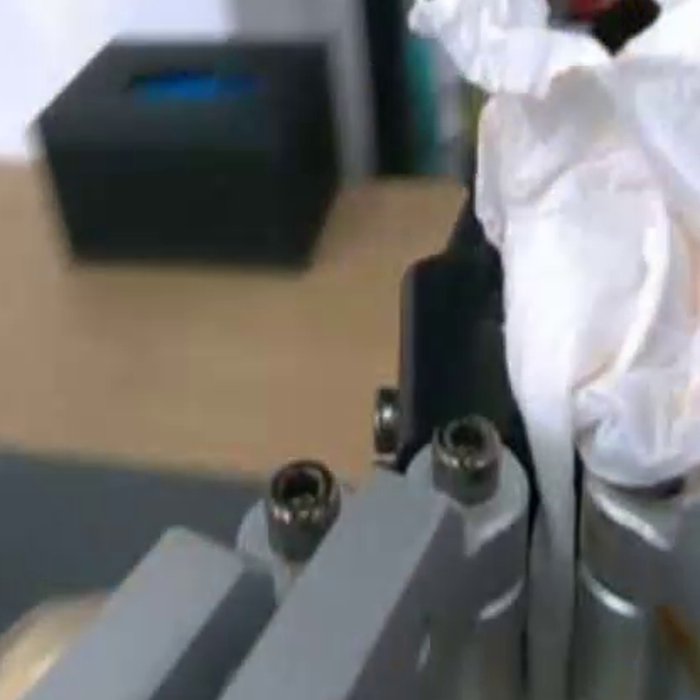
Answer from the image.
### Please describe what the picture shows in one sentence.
A grey mechanical gripper with metal bolts appears in the foreground beside crumpled white tissue-like material, with a black box that has a blue opening on top resting on a light brown surface behind it.

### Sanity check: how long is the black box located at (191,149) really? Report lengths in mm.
223

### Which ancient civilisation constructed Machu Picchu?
Machu Picchu was constructed by the Inca civilisation.

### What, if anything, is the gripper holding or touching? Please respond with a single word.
Tissue

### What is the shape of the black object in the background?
Box-shaped

